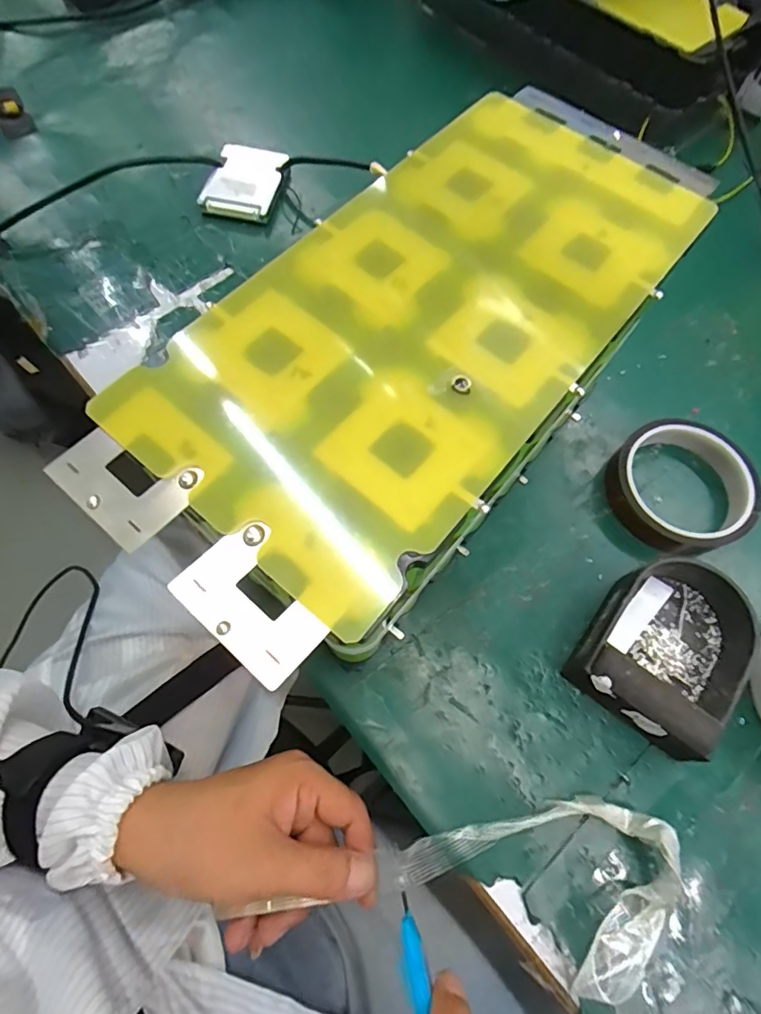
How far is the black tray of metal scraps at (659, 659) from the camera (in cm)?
28.5
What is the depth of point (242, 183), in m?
0.437
